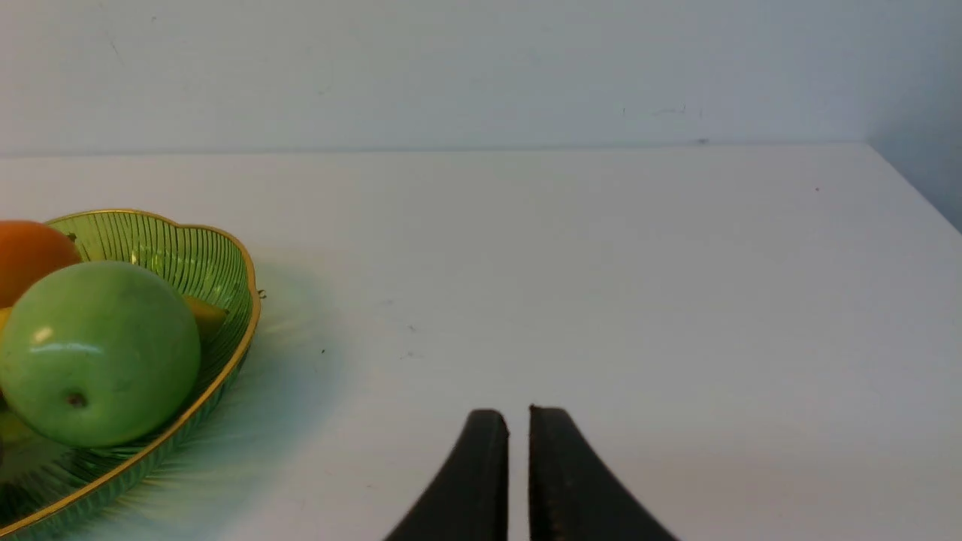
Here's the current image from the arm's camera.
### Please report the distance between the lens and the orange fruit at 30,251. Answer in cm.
37.8

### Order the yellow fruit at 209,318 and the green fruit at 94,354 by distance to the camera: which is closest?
green fruit

